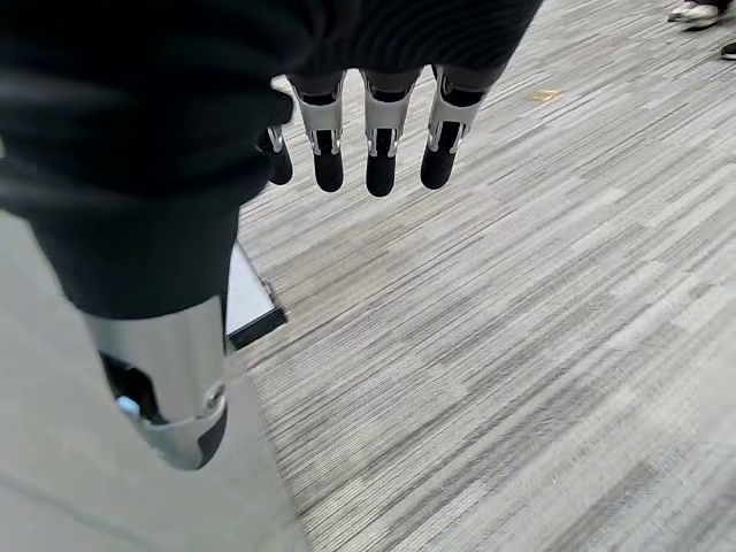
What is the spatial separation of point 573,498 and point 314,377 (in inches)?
16.81

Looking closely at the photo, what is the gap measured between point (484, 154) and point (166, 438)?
47.86 inches

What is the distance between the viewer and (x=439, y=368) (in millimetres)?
628

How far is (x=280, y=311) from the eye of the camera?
80.7 centimetres

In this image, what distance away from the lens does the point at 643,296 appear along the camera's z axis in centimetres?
62.6

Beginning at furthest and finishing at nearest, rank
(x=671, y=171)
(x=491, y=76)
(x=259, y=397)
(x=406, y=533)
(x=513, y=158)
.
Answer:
1. (x=513, y=158)
2. (x=671, y=171)
3. (x=259, y=397)
4. (x=406, y=533)
5. (x=491, y=76)

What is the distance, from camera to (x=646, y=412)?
1.618 ft

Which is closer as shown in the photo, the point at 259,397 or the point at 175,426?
the point at 175,426

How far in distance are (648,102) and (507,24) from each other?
4.658 feet

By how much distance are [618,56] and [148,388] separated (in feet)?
6.270

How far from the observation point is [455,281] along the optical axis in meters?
0.768

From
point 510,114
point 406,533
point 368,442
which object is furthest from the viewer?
point 510,114

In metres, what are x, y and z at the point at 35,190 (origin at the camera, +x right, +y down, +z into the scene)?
(-0.041, -0.013, 0.048)

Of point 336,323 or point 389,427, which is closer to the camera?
point 389,427

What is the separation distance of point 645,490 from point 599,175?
2.444 ft

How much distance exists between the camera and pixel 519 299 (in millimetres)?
691

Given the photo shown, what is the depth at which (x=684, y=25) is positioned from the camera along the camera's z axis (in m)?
1.436

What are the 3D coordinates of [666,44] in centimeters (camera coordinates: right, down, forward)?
(120.2, -93.4, 134.3)

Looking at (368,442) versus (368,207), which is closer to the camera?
(368,442)

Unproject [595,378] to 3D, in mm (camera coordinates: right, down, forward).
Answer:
(370, 130, 545)

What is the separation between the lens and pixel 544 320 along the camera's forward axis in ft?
2.107

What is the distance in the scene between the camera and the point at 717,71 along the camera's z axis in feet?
3.640

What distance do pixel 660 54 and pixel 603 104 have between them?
17.71 inches
